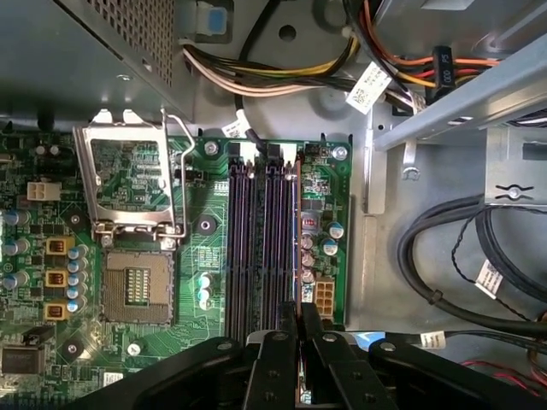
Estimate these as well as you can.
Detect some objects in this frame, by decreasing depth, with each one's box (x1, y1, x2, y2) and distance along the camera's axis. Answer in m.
1. black cable: [397, 204, 547, 337], 0.198 m
2. black cable: [234, 0, 281, 110], 0.196 m
3. green motherboard: [0, 132, 351, 408], 0.194 m
4. black cable: [385, 330, 547, 354], 0.191 m
5. metal drive bracket: [74, 109, 195, 250], 0.187 m
6. black cable: [475, 208, 547, 302], 0.173 m
7. red wire: [414, 68, 480, 79], 0.167 m
8. metal drive bracket: [485, 126, 547, 207], 0.146 m
9. black cable: [343, 0, 409, 94], 0.143 m

